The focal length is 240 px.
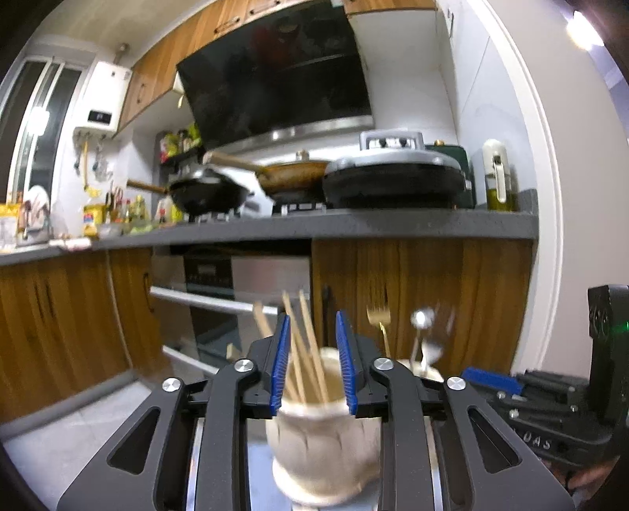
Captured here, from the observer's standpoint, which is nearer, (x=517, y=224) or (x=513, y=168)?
(x=517, y=224)

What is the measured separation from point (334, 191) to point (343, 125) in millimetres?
651

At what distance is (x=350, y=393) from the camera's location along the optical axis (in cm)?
7.6

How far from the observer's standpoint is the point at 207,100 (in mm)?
922

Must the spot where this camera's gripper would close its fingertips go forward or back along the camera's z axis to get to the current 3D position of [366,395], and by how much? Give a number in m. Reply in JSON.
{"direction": "back", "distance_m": 0.060}

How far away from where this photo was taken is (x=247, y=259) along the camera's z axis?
0.525 meters

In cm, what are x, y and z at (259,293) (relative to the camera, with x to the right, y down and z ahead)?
(-12.4, 7.3, 52.5)

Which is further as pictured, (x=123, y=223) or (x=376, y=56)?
(x=123, y=223)

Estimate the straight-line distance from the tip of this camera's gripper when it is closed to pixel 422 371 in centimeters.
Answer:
15.9

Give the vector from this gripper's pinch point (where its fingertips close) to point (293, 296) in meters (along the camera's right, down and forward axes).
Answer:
(-0.044, 0.042, 0.365)

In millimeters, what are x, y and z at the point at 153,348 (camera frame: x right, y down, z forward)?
(-649, 354, 767)

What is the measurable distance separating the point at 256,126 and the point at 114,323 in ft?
3.910

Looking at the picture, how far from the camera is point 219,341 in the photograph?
598 millimetres

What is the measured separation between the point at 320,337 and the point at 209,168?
2.624 ft

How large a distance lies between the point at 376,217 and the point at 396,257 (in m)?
0.081

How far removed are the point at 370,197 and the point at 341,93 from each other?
0.696 metres

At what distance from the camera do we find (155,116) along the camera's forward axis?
103.4 centimetres

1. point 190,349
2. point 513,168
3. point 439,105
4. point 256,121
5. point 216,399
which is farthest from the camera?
point 256,121

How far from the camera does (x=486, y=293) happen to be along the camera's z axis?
1.164 feet

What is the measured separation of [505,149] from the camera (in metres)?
0.336

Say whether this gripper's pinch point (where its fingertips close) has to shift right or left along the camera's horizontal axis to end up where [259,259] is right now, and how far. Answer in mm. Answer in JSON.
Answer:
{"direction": "left", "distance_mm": 119}

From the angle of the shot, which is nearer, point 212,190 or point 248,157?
point 212,190

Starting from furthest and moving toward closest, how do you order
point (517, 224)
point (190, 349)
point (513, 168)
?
point (190, 349) > point (513, 168) > point (517, 224)

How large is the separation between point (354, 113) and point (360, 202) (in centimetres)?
66.6

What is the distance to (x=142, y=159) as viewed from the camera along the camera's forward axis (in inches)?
47.93

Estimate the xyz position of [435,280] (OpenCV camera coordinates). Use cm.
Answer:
(21.2, 3.6, 39.0)

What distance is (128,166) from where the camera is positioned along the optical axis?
1127 mm
